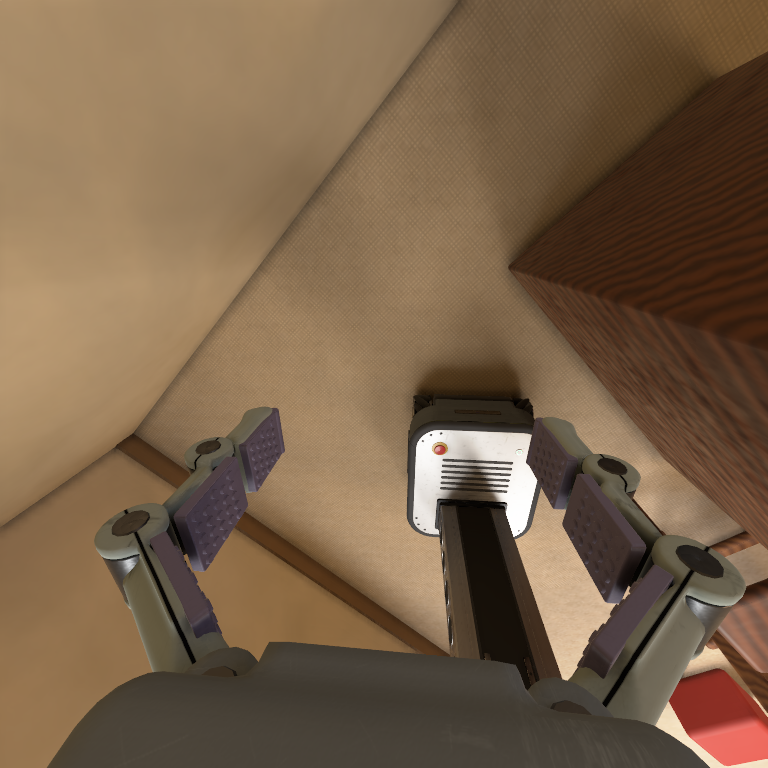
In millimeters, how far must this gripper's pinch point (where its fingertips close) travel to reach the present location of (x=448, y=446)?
846

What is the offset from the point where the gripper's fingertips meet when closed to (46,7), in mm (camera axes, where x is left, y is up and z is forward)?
(245, 286, 86)

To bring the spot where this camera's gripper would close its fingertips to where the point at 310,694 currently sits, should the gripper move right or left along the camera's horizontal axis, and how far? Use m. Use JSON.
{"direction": "left", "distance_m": 0.017}

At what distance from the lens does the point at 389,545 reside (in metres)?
1.496

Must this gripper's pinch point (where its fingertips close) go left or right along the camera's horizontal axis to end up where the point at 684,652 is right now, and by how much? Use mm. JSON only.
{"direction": "right", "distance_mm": 50}

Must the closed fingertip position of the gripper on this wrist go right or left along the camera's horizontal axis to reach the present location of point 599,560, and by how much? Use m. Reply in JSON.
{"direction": "right", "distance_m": 0.050}

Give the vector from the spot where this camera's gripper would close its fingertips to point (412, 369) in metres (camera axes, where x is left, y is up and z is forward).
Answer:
(-0.092, 0.072, 0.983)

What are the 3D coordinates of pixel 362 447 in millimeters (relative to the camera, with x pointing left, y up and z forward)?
(86, -255, 1277)

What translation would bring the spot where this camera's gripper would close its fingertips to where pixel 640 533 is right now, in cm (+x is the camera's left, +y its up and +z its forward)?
(-5.7, -1.7, -5.7)

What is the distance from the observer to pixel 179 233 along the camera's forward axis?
548mm

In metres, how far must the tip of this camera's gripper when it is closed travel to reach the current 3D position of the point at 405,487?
1.278

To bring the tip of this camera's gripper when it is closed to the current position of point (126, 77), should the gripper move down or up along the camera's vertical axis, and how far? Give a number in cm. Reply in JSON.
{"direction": "up", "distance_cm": 30.8}

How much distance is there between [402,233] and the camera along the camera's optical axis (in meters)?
0.945

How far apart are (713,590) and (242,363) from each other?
1.252 metres

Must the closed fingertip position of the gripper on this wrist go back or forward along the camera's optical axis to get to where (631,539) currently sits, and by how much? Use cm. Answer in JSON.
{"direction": "back", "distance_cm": 6.2}

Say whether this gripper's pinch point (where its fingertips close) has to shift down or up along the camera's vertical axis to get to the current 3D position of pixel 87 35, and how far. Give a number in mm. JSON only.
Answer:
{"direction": "up", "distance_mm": 298}

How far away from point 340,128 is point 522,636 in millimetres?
1205

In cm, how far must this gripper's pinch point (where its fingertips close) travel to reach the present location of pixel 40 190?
44.1

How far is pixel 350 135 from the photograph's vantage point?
820 mm

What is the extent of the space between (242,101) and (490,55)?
692 mm
